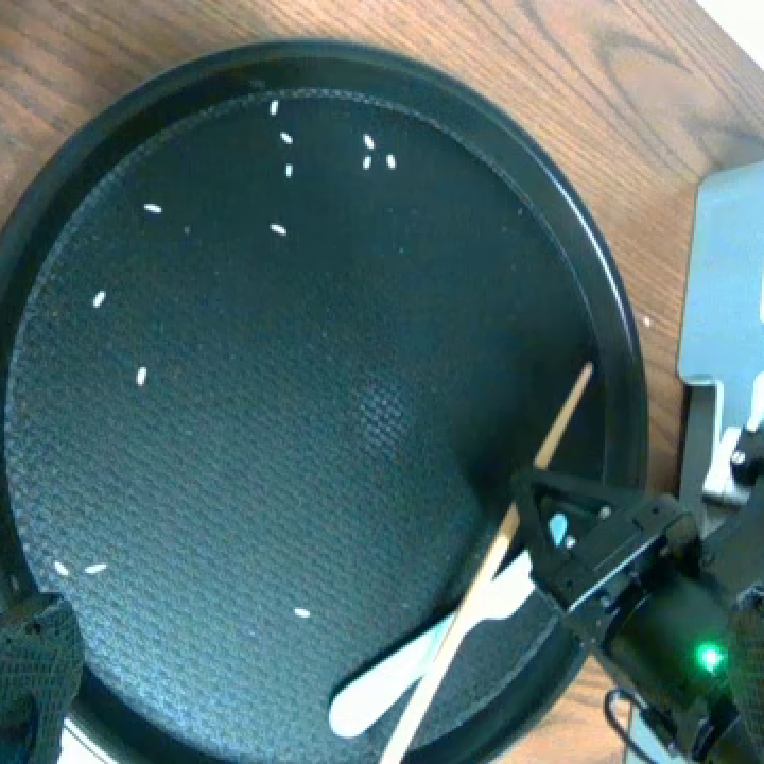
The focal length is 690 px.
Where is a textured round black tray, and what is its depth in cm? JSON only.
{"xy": [361, 340], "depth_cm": 33.9}
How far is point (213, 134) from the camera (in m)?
0.30
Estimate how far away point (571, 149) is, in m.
0.44
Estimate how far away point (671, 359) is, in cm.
48.1
